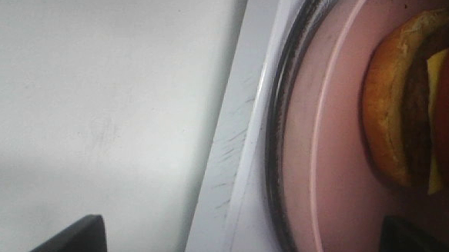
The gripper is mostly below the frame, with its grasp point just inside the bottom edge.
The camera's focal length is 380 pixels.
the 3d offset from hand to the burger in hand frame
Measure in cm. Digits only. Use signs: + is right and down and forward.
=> 9.7, -2.1, 9.5
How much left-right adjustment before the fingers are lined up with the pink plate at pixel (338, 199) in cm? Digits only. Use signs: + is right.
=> 5.8
